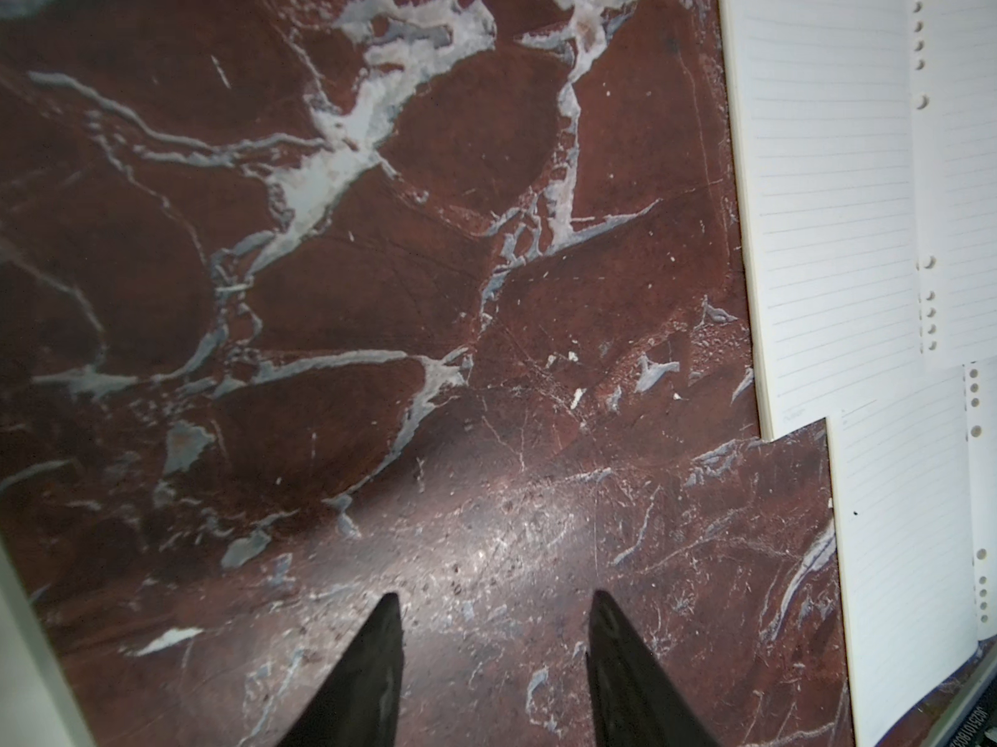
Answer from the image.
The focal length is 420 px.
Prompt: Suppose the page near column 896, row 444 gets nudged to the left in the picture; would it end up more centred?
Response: yes

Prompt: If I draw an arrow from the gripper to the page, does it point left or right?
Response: right

